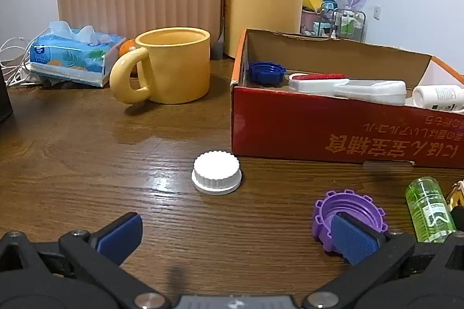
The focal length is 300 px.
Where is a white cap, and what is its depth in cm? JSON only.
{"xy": [215, 173], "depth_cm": 23.2}
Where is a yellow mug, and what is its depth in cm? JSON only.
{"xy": [173, 57], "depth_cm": 32.5}
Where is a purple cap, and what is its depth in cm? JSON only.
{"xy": [356, 205], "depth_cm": 21.0}
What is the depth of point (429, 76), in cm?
41.7
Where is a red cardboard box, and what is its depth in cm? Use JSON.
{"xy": [275, 123], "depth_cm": 25.1}
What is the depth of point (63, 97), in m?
0.37
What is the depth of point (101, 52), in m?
0.37
